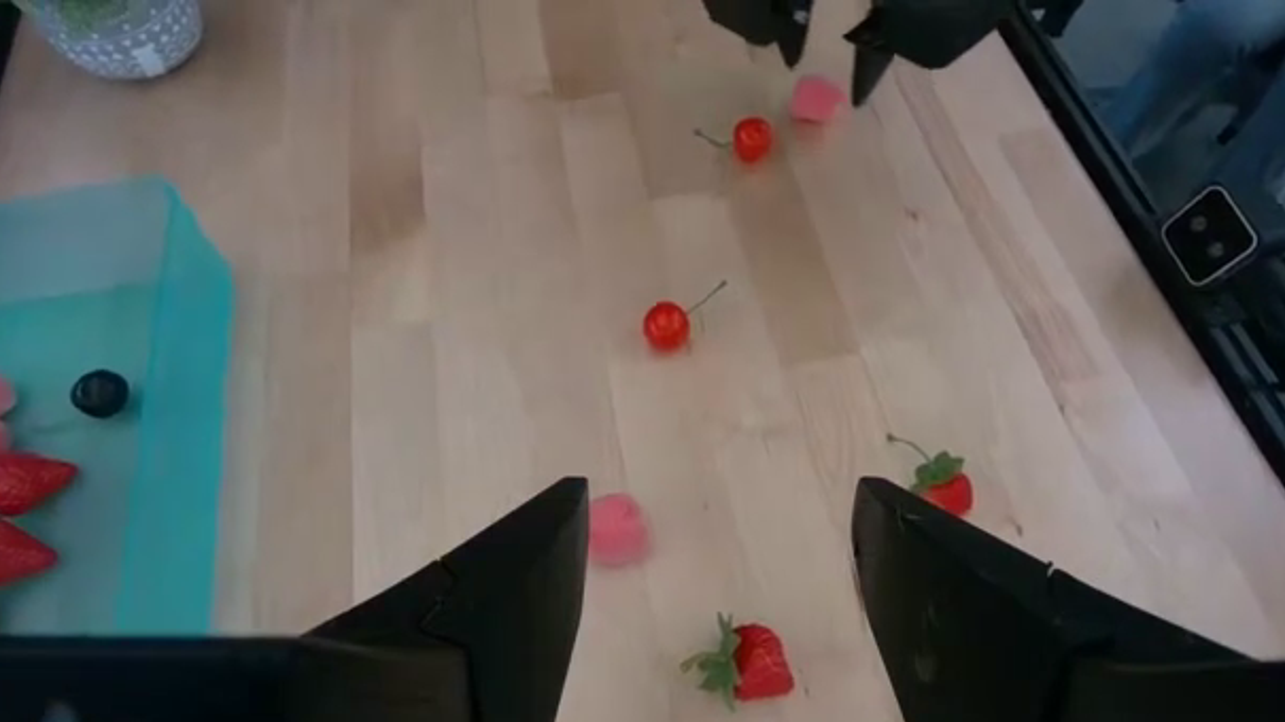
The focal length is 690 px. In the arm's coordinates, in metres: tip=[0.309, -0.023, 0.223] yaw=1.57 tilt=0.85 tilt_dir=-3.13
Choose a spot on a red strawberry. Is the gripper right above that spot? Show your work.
Red strawberry: at (22, 476)
Where the gripper would land: (698, 674)
Offset right in the picture ≈ -0.329 m
Offset up in the picture ≈ 0.088 m
Picture right, in the arm's axes = (cos(yaw), sin(yaw)) = (cos(1.57), sin(1.57)) = (0.001, 1.000)
Picture up, in the arm's axes = (-sin(yaw), cos(yaw)) = (-1.000, 0.001)
Move = offset right · picture right + offset up · picture up = -0.329 · (0.001, 1.000) + 0.088 · (-1.000, 0.001) = (-0.088, -0.329) m
New position = tip + move = (0.309, -0.023) + (-0.088, -0.329) = (0.221, -0.352) m
Length of the move = √((-0.088)² + (-0.329)²) = 0.341 m
Lined up (within 0.02 m)? 0.341 ≥ 0.02, so no
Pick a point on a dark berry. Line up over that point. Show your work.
Dark berry: at (100, 389)
Where the gripper would land: (698, 674)
Offset right in the picture ≈ -0.311 m
Offset up in the picture ≈ 0.137 m
Picture right, in the arm's axes = (cos(yaw), sin(yaw)) = (cos(1.57), sin(1.57)) = (0.001, 1.000)
Picture up, in the arm's axes = (-sin(yaw), cos(yaw)) = (-1.000, 0.001)
Move = offset right · picture right + offset up · picture up = -0.311 · (0.001, 1.000) + 0.137 · (-1.000, 0.001) = (-0.137, -0.311) m
New position = tip + move = (0.309, -0.023) + (-0.137, -0.311) = (0.172, -0.334) m
Length of the move = √((-0.137)² + (-0.311)²) = 0.340 m
Lined up before moving (within 0.02 m)? 0.340 ≥ 0.02, so no
